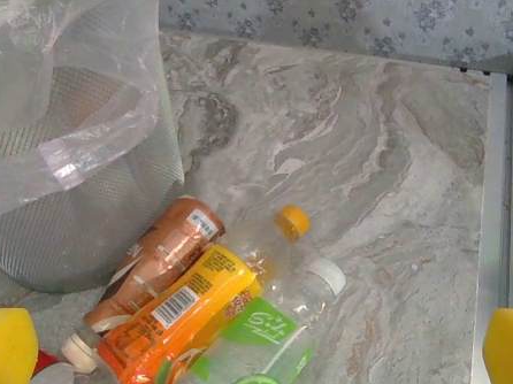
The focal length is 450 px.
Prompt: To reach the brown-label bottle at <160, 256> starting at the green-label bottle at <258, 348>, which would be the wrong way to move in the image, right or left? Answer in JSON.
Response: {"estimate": "right"}

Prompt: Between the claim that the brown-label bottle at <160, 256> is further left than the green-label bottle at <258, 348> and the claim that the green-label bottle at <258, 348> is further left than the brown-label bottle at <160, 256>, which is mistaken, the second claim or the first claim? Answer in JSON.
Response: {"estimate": "the second claim"}

